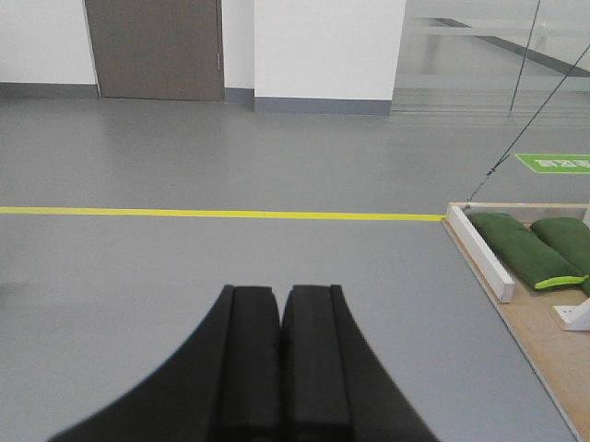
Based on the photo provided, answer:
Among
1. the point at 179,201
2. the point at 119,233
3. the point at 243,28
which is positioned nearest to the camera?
the point at 119,233

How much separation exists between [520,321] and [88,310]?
129.3 cm

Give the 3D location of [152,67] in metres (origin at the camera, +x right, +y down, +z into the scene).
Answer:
(-0.927, -0.949, 3.250)

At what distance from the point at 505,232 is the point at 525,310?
1.115 feet

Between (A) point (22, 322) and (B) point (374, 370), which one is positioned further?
(A) point (22, 322)

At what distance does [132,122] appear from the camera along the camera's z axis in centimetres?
289.9

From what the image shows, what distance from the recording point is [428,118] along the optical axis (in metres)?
3.079

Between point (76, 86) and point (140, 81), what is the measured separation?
463 millimetres

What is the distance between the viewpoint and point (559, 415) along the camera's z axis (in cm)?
109.8

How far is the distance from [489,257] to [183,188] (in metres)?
1.312

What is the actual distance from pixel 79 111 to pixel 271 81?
129.8 cm

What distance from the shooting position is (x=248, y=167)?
233.6cm

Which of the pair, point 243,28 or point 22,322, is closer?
point 22,322

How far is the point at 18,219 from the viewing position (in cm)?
184.4

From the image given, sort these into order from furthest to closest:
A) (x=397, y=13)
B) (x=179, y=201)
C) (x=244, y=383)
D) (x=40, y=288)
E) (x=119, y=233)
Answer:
(x=397, y=13) → (x=179, y=201) → (x=119, y=233) → (x=40, y=288) → (x=244, y=383)

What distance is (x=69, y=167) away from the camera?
2.299 metres

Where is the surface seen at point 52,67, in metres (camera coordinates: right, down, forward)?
(-1.627, -0.943, 3.236)

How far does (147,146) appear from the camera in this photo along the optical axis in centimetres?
255.6

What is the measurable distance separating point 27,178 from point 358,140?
175.5 centimetres

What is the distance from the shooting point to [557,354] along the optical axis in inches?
49.29

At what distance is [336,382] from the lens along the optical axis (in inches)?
3.60

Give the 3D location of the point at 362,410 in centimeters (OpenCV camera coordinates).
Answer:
(1.4, 3.8, 8.4)
